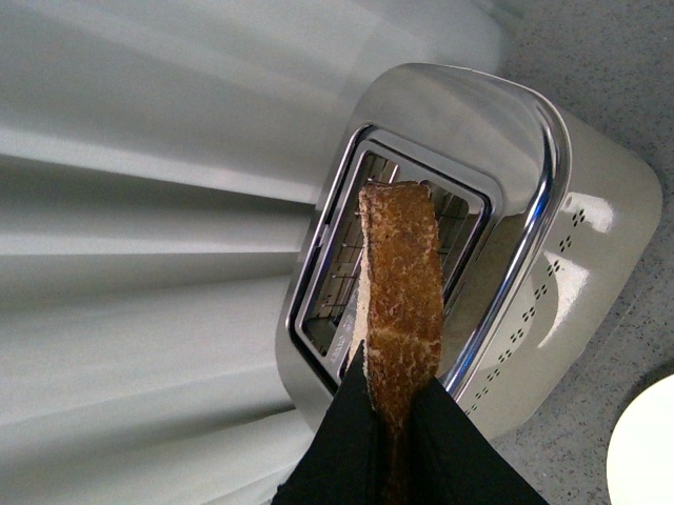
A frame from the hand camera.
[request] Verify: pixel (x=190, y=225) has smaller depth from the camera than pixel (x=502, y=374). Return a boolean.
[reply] false
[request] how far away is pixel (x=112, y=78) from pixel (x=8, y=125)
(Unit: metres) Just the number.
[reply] 0.069
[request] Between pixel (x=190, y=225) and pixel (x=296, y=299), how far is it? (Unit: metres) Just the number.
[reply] 0.099
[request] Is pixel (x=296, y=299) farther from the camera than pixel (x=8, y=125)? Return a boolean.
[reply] true
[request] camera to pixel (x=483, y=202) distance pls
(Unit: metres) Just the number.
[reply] 0.197
